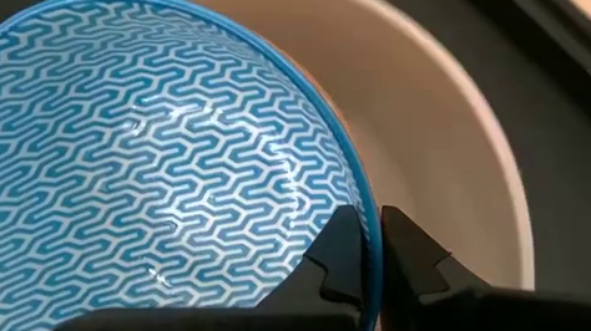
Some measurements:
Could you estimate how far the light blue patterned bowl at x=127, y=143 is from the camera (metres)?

From the lens, the light blue patterned bowl at x=127, y=143 is about 0.136 metres away.

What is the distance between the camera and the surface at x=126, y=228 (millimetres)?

From the lens, the surface at x=126, y=228 is about 138 millimetres away.

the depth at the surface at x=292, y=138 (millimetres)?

The surface at x=292, y=138 is at a depth of 125 millimetres.

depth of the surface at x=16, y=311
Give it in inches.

The camera is separated from the surface at x=16, y=311 by 5.0 inches.

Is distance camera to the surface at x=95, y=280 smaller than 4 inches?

no

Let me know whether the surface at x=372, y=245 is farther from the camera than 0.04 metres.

yes

